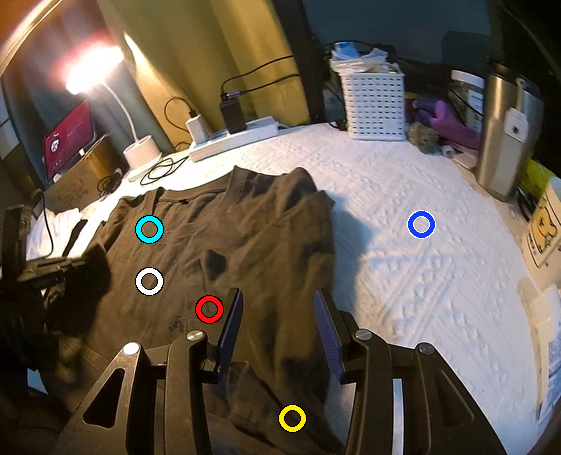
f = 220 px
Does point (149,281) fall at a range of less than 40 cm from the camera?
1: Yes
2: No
1

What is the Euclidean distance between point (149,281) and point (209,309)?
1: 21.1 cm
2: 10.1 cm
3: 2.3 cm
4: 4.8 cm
2

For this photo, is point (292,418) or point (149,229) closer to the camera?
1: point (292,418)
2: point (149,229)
1

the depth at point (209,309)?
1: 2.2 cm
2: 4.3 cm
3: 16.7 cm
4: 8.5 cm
3

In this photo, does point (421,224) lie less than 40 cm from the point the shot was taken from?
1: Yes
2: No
1

